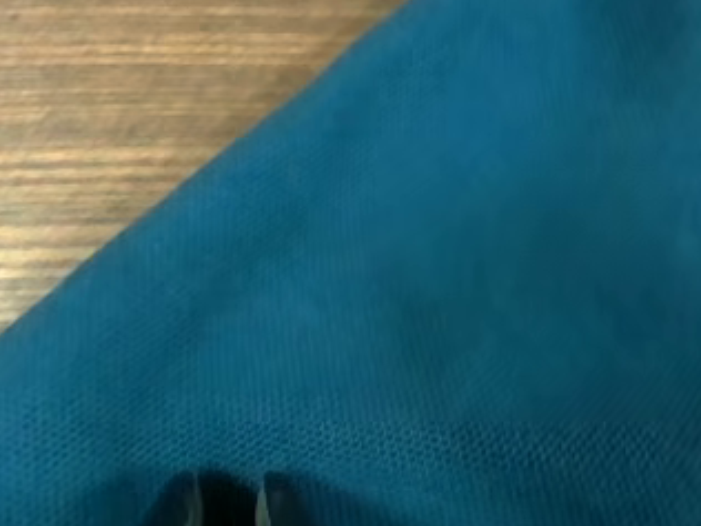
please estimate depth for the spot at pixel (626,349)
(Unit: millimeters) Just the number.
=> 111
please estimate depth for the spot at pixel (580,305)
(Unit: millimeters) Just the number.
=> 113
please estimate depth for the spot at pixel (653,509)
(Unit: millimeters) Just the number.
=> 101
